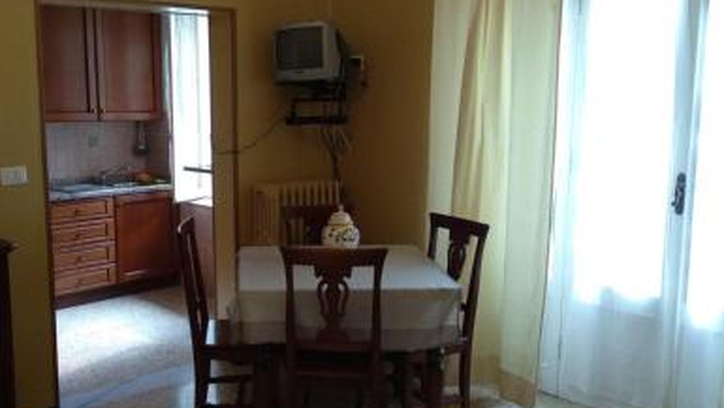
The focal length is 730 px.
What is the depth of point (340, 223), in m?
3.389
